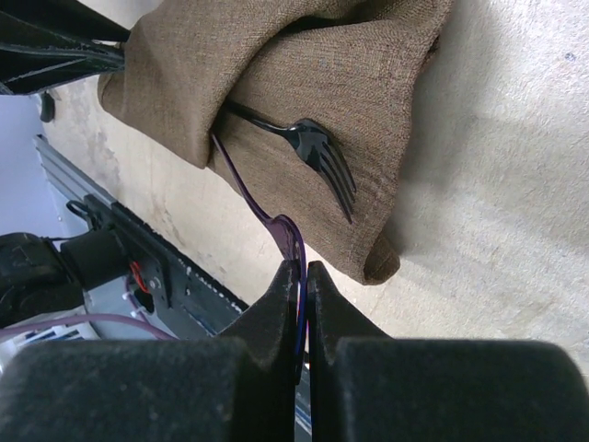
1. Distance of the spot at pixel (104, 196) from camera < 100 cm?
Yes
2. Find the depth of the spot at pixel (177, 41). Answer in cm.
21.1 cm
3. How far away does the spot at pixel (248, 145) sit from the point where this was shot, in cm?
21.9 cm
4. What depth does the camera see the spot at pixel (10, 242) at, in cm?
40.6 cm
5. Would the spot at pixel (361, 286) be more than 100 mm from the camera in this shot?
Yes
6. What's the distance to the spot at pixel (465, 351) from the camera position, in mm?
33 mm
